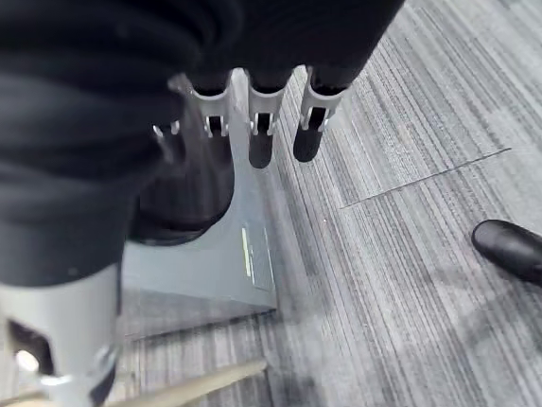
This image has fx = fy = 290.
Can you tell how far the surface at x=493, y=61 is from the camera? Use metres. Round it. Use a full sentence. Seen from the camera, the surface at x=493, y=61 lies at a depth of 0.60 metres.
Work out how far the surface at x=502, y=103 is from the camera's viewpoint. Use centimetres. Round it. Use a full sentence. In this image, the depth of the surface at x=502, y=103 is roughly 56 centimetres.
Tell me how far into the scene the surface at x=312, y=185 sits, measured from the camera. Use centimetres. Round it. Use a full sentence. The surface at x=312, y=185 sits 66 centimetres from the camera.
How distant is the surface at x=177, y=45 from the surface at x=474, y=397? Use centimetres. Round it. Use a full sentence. Between the surface at x=474, y=397 and the surface at x=177, y=45, the distance is 58 centimetres.
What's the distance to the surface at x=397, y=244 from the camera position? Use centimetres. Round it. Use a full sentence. The camera sees the surface at x=397, y=244 at a depth of 55 centimetres.
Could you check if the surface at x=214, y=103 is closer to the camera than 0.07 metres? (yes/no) no
